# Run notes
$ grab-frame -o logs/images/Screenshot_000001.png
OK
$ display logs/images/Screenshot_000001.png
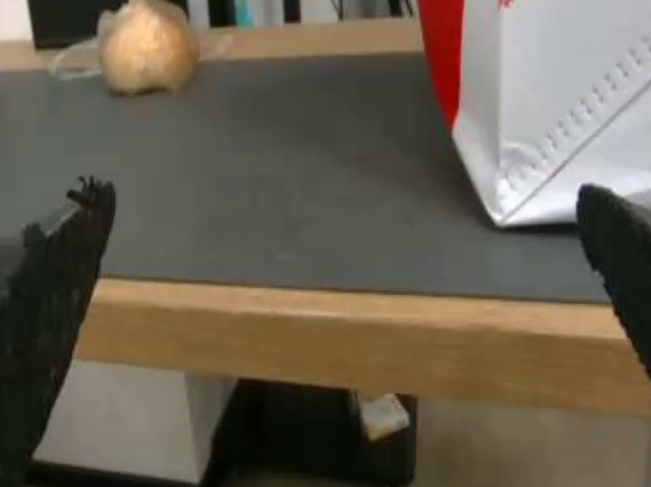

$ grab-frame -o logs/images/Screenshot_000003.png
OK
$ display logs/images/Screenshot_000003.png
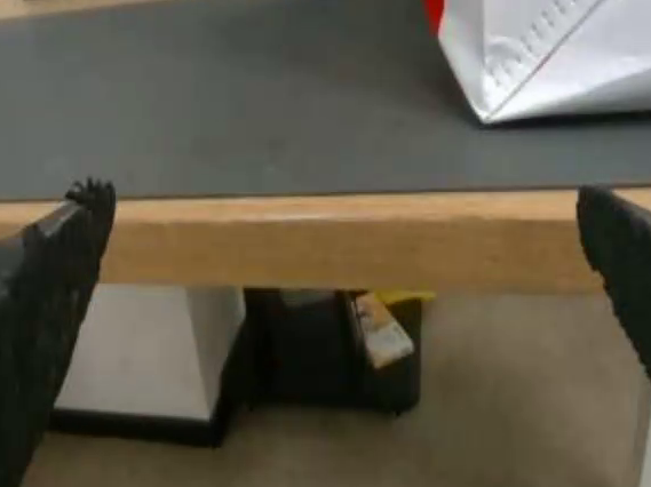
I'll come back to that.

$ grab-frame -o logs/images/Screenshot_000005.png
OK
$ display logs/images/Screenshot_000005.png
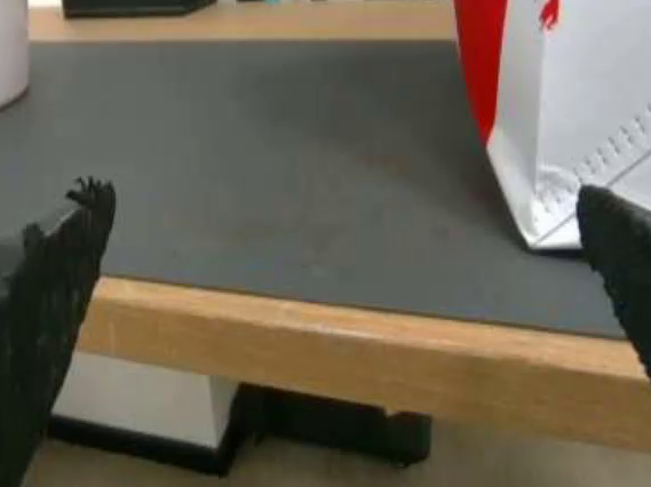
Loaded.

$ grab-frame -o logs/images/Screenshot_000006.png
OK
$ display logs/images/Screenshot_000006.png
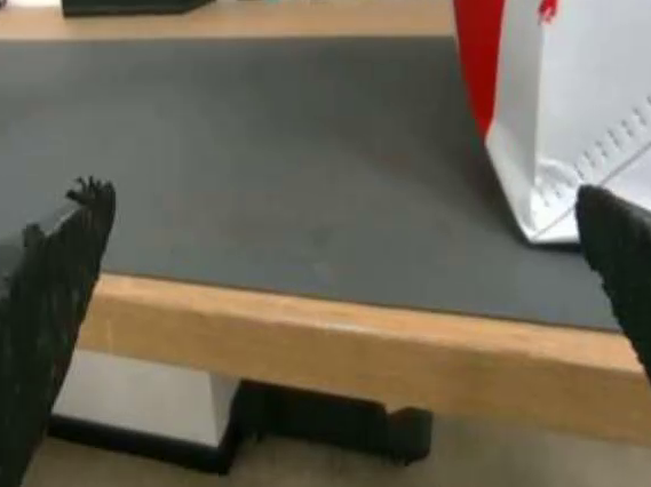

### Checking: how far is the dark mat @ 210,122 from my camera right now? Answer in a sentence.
From where the picture was taken, the dark mat @ 210,122 is about 40.4 centimeters away.

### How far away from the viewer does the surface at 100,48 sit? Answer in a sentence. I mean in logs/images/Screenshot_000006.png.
The surface at 100,48 sits 61.4 centimeters from the camera.

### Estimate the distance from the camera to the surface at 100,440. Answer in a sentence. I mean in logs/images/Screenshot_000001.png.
Looking through the camera, the surface at 100,440 is about 124.9 centimeters away.

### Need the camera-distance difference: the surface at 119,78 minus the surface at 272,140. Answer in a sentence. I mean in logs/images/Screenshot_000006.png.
The surface at 119,78 sits deeper in the scene than the surface at 272,140, by 14.2 centimeters.

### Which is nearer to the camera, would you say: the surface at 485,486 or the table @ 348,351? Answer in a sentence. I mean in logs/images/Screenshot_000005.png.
Of the surface at 485,486 and the table @ 348,351, the shallower in depth is the table @ 348,351.

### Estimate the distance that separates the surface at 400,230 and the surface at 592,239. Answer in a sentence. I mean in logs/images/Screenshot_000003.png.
From the surface at 400,230 to the surface at 592,239 it is 9.9 centimeters.

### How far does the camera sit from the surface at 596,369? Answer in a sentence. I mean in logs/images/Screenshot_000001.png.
From the look of it, the surface at 596,369 is 20.6 centimeters from the camera.

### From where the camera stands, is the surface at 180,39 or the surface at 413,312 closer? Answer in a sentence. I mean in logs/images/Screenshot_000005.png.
From the camera's viewpoint, the closer of the surface at 180,39 and the surface at 413,312 is the surface at 413,312.

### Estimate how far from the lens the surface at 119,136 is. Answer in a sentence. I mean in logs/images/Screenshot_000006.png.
In camera coordinates, the surface at 119,136 has a depth of 39.4 centimeters.

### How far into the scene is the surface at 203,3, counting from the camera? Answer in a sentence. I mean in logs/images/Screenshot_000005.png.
Relative to the camera, the surface at 203,3 sits at a depth of 84.1 centimeters.

